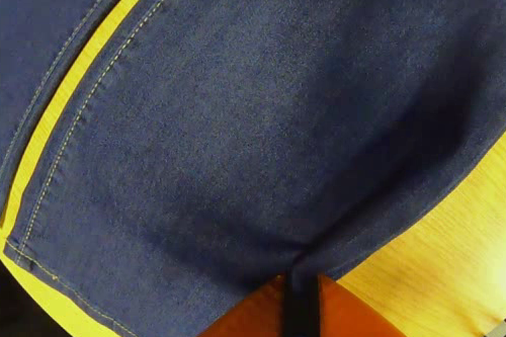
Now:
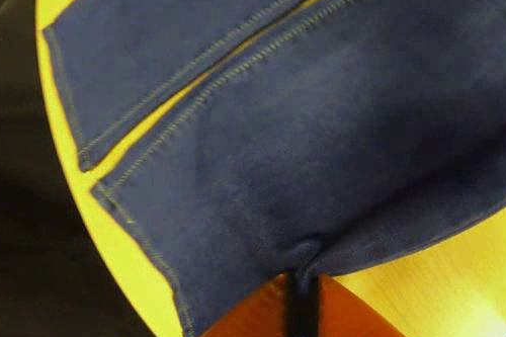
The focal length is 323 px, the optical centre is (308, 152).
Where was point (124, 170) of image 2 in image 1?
[27, 221]
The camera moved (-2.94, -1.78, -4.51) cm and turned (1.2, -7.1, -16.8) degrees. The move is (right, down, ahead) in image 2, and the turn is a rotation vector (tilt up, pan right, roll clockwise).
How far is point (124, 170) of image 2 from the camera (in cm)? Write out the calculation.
Same point in image 1: (27, 221)
Lens distortion: too large to triangulate
Estimated depth ~ 19.7 cm
